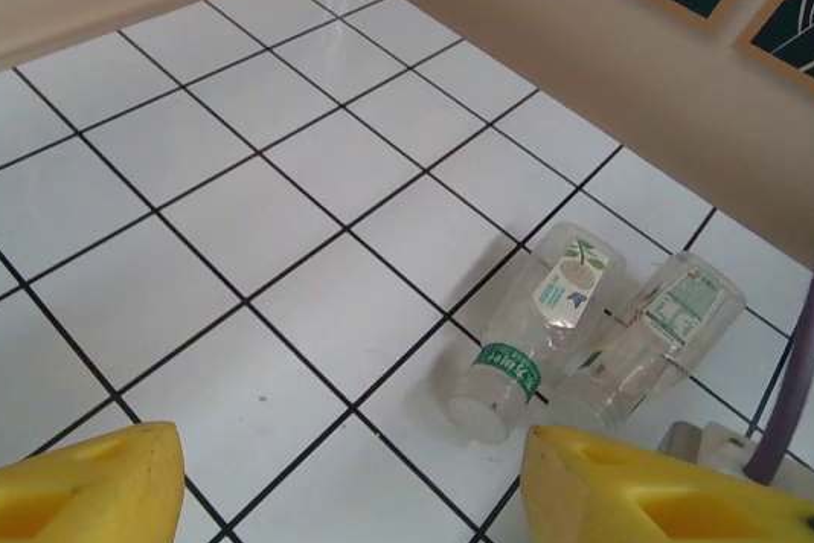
Question: Does the white-capped bottle at [554, 305] have a width larger than 83 mm? Answer yes or no.
Answer: no

